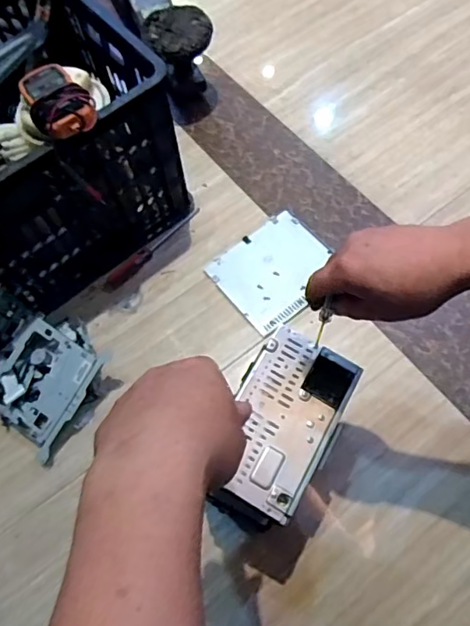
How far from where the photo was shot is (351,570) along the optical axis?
632 mm

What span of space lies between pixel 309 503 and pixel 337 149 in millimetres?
596

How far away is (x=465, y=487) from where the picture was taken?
2.147 ft

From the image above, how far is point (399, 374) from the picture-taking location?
72.3 cm

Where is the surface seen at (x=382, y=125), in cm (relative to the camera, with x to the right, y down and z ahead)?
(26.9, -34.2, 91.0)

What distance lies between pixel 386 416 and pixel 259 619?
0.990 ft

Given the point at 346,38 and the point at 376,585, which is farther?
the point at 346,38

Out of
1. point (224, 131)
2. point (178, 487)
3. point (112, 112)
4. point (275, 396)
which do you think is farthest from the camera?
point (224, 131)

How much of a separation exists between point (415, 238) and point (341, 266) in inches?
2.30

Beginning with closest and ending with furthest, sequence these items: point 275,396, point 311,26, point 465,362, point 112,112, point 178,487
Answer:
point 178,487, point 275,396, point 112,112, point 465,362, point 311,26

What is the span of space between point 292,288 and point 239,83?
472 mm

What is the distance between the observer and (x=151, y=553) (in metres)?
0.19

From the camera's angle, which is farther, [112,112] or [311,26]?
[311,26]

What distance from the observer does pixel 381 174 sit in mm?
869

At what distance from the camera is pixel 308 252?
2.680 ft

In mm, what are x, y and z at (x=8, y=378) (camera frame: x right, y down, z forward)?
(-328, 95, 729)

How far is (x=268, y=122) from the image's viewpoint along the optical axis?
934 millimetres

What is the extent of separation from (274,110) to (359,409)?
0.58 m

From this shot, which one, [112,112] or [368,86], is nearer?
[112,112]

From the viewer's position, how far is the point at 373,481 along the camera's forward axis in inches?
26.30

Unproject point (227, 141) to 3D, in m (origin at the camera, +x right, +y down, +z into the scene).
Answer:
(-0.013, -0.320, 0.925)

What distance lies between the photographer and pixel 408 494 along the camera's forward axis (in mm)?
660

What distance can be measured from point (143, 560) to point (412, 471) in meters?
0.56
